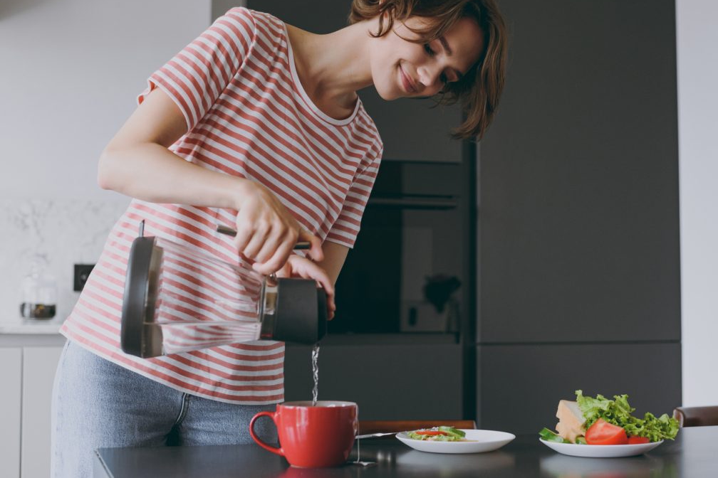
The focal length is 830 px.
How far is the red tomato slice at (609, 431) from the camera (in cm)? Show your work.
Edges: (584, 435), (627, 435)
Physical size ≈ 5.6 cm
Apparent size = 627 − 584 = 43 px
Depth = focal length × physical size ÷ apparent size = 830 × 5.6 ÷ 43 = 108.1 cm
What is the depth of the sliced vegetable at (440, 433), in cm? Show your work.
Edges: (406, 433), (466, 433)
Physical size ≈ 8.2 cm
Apparent size = 466 − 406 = 60 px
Depth = focal length × physical size ÷ apparent size = 830 × 8.2 ÷ 60 = 113.4 cm
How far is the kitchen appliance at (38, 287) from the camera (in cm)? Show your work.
Edges: (40, 253), (37, 322)
Physical size ≈ 22.0 cm
Apparent size = √((40 − 37)² + (322 − 253)²) = 69 px
Depth = focal length × physical size ÷ apparent size = 830 × 22.0 ÷ 69 = 264.6 cm
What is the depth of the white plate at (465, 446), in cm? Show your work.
Edges: (401, 441), (515, 436)
Physical size ≈ 14.9 cm
Apparent size = √((515 − 401)² + (441 − 436)²) = 114 px
Depth = focal length × physical size ÷ apparent size = 830 × 14.9 ÷ 114 = 108.5 cm
